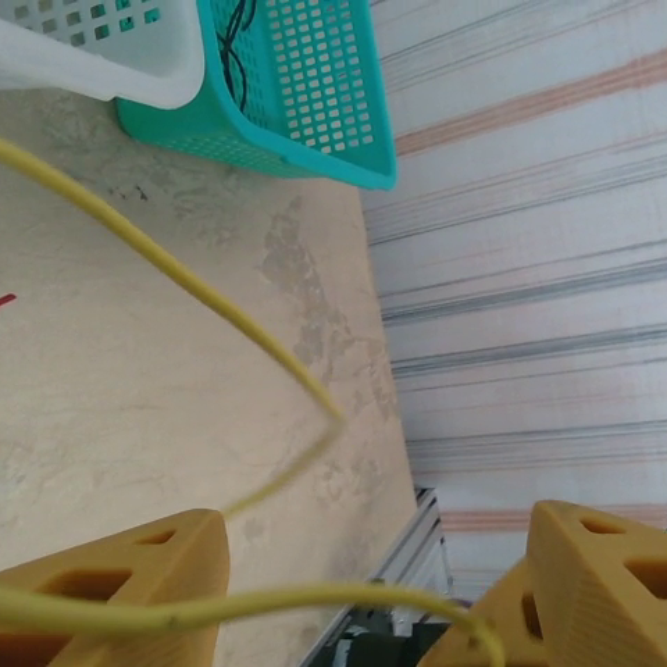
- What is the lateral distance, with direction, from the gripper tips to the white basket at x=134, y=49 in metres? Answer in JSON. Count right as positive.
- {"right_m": -0.116}
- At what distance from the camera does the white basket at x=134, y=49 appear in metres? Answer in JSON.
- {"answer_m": 0.260}
